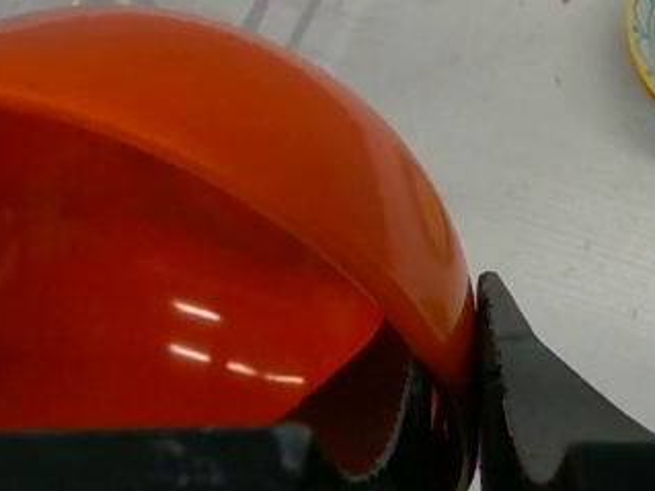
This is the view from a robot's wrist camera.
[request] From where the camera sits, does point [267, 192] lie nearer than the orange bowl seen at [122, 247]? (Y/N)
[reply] Y
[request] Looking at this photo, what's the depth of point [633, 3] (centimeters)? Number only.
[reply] 35.0
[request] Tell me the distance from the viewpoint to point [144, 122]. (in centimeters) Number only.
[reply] 9.2
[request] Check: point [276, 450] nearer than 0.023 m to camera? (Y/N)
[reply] N
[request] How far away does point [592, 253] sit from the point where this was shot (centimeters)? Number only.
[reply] 41.0
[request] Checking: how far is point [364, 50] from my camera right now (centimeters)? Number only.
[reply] 45.3
